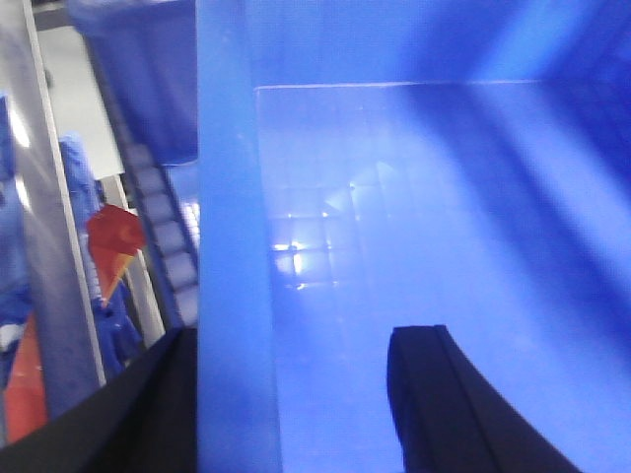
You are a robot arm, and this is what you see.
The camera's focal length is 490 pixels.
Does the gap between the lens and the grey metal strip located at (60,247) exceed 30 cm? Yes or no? yes
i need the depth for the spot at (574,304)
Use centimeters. 28.6 cm
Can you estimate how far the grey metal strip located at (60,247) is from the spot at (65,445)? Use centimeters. 35.4 cm
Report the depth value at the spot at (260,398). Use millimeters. 117 mm
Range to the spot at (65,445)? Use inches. 2.7 in
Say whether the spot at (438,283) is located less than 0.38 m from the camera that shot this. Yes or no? yes
